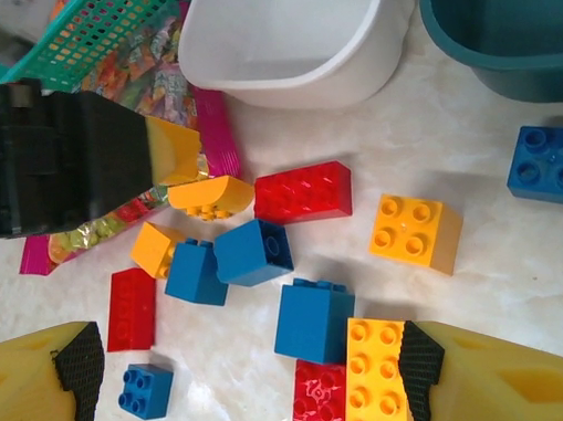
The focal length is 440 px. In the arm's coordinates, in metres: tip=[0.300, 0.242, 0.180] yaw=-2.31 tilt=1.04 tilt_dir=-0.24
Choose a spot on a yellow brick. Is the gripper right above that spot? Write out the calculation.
Yellow brick: at (416, 230)
Where the gripper would land: (464, 355)
Offset right in the image: about -0.002 m
Offset up in the image: about 0.055 m
Image right, in the arm's axes = (cos(yaw), sin(yaw)) = (cos(-2.31), sin(-2.31)) = (-0.674, -0.739)
Image up, in the arm's axes = (-sin(yaw), cos(yaw)) = (0.739, -0.674)
Move = offset right * image right + offset up * image up = -0.002 * (-0.674, -0.739) + 0.055 * (0.739, -0.674) = (0.042, -0.036) m
Target = tip + move = (0.300, 0.242) + (0.042, -0.036) = (0.342, 0.206) m
Distance to move = sqrt(0.042^2 + (-0.036)^2) = 0.055 m
Lined up (within 0.02 m)? 0.055 >= 0.02, so no
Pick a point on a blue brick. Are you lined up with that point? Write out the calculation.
Blue brick: at (314, 309)
Where the gripper would land: (464, 355)
Offset right in the image: about -0.064 m
Offset up in the image: about 0.024 m
Image right, in the arm's axes = (cos(yaw), sin(yaw)) = (cos(-2.31), sin(-2.31)) = (-0.674, -0.739)
Image up, in the arm's axes = (-sin(yaw), cos(yaw)) = (0.739, -0.674)
Move = offset right * image right + offset up * image up = -0.064 * (-0.674, -0.739) + 0.024 * (0.739, -0.674) = (0.061, 0.031) m
Target = tip + move = (0.300, 0.242) + (0.061, 0.031) = (0.361, 0.273) m
Distance to move = sqrt(0.061^2 + 0.031^2) = 0.068 m
Lined up (within 0.02 m)? 0.068 >= 0.02, so no
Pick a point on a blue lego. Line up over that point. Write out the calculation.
Blue lego: at (553, 168)
Where the gripper would land: (464, 355)
Offset right in the image: about 0.058 m
Offset up in the image: about 0.077 m
Image right, in the arm's axes = (cos(yaw), sin(yaw)) = (cos(-2.31), sin(-2.31)) = (-0.674, -0.739)
Image up, in the arm's axes = (-sin(yaw), cos(yaw)) = (0.739, -0.674)
Move = offset right * image right + offset up * image up = 0.058 * (-0.674, -0.739) + 0.077 * (0.739, -0.674) = (0.018, -0.095) m
Target = tip + move = (0.300, 0.242) + (0.018, -0.095) = (0.318, 0.147) m
Distance to move = sqrt(0.018^2 + (-0.095)^2) = 0.097 m
Lined up to begin with (within 0.02 m)? 0.097 >= 0.02, so no
